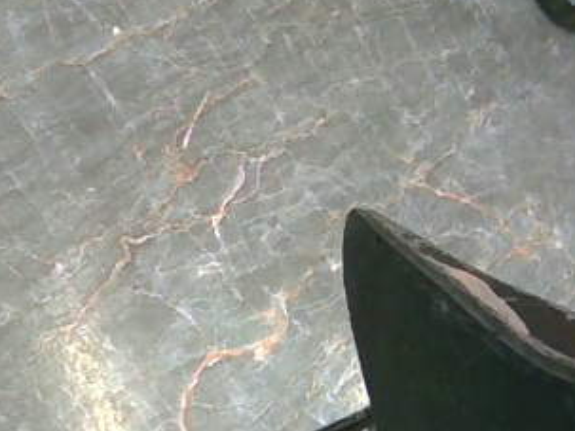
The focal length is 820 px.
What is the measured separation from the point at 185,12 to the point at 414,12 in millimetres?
149

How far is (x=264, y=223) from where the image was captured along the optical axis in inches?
16.51

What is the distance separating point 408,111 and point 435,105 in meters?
0.020

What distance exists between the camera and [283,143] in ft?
1.421

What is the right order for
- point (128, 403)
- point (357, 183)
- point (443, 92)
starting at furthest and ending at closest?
point (443, 92) → point (357, 183) → point (128, 403)

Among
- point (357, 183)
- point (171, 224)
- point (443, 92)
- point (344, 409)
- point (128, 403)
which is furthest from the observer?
point (443, 92)

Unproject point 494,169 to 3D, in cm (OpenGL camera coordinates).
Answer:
(11.5, 2.7, -50.3)

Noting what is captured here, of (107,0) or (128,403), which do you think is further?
(107,0)

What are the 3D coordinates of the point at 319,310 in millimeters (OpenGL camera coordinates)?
(14, -46, -427)

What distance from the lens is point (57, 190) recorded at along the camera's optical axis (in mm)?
366

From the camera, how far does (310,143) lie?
442 mm

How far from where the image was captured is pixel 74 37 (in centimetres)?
38.3

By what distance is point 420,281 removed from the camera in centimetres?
11.9

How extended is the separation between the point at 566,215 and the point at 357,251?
404 millimetres

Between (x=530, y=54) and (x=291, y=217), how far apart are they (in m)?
0.208

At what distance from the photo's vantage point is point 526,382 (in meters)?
0.092

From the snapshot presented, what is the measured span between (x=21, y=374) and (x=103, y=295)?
0.051 metres

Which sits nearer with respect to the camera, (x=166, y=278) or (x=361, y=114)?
(x=166, y=278)

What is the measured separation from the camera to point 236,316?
0.402m

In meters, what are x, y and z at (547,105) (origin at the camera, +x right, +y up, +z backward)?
(0.154, 0.068, -0.536)

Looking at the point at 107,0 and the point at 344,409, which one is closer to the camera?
the point at 107,0

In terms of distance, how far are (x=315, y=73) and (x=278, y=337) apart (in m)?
0.143

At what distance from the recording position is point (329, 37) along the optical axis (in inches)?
18.17
